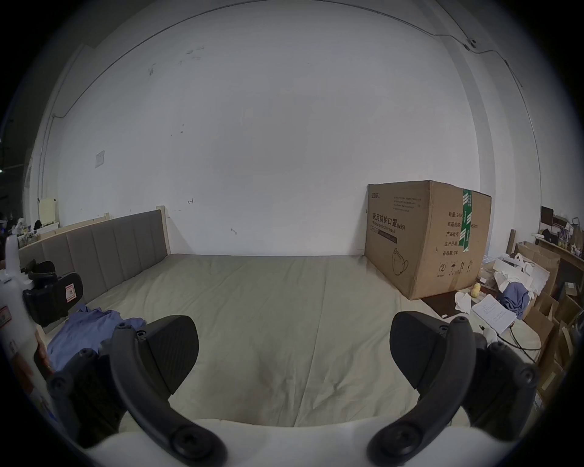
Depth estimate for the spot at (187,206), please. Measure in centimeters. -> Depth: 111.9 centimeters.
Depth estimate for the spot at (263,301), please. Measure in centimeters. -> Depth: 64.0 centimeters.
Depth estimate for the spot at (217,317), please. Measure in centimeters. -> Depth: 52.4 centimeters.
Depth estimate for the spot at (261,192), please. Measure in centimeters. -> Depth: 110.4 centimeters.
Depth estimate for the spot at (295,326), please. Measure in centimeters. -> Depth: 50.2 centimeters.
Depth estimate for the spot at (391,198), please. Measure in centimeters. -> Depth: 79.6 centimeters.
